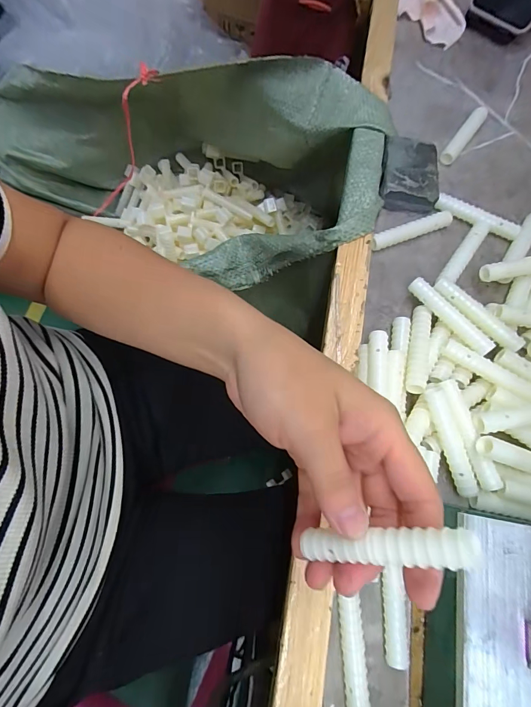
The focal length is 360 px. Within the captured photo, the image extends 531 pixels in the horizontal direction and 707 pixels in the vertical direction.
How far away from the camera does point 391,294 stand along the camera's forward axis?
320mm

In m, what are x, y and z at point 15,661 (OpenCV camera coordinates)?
(-0.179, 0.221, 0.257)

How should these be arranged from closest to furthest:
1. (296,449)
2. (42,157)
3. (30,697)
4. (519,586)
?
(296,449) → (519,586) → (30,697) → (42,157)

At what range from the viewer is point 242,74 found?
1.286ft

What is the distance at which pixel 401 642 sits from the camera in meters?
0.226

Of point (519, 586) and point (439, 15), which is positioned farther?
point (439, 15)

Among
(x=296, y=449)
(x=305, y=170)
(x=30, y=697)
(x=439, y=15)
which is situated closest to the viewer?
(x=296, y=449)

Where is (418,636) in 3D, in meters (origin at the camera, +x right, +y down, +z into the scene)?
(0.102, 0.189, 0.238)

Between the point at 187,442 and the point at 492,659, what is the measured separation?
0.340 meters

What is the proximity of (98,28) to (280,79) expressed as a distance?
1059mm

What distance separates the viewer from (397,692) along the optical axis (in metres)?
0.230

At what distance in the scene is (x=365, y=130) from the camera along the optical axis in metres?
0.346

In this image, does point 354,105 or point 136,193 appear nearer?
point 354,105

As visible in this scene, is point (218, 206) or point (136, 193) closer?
point (218, 206)

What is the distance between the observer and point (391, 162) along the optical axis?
0.339 metres

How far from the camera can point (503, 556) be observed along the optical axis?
0.690 ft

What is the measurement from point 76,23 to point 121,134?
83.6 cm

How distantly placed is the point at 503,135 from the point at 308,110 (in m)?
0.208

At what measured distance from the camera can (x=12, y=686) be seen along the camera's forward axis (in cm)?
26.0

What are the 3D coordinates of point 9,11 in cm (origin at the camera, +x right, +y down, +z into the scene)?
(-82.8, -110.7, 115.6)

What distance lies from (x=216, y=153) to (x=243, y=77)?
8.42 inches

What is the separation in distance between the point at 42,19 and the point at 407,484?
1577mm

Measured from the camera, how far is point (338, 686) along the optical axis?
0.743 ft
